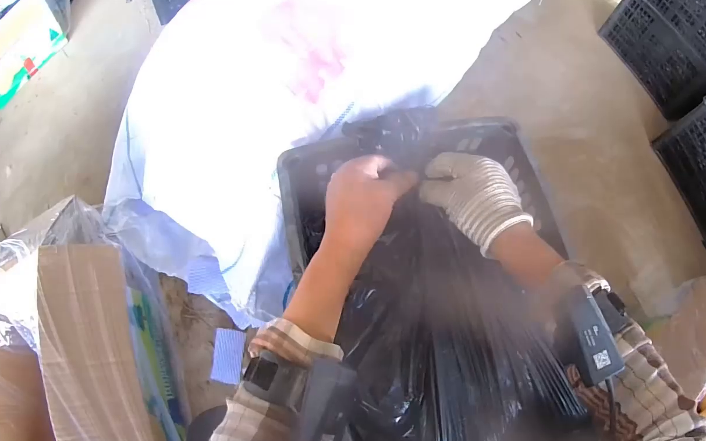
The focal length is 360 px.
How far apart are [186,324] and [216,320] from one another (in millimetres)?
71

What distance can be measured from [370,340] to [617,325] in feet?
0.85

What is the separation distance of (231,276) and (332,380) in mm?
335

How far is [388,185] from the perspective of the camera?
329 mm

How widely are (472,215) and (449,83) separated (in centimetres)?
47.4

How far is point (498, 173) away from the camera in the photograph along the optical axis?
299 mm

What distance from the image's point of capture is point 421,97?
23.95 inches

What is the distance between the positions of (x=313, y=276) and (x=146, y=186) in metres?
0.39

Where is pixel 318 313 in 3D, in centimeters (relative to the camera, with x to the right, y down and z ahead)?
(-2.9, 7.6, 29.0)

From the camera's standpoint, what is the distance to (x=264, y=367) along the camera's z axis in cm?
25.1

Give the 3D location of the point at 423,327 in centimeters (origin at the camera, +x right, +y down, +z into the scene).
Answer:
(7.1, 11.0, 35.1)

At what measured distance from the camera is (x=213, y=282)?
65.8 centimetres

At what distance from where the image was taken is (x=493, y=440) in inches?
12.07

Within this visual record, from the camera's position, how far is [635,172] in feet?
2.91

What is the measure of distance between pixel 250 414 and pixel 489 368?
23.7 cm

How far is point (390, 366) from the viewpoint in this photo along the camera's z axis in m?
0.35

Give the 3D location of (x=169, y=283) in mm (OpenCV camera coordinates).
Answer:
(-393, 115, 678)

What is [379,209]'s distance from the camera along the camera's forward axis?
0.32 meters
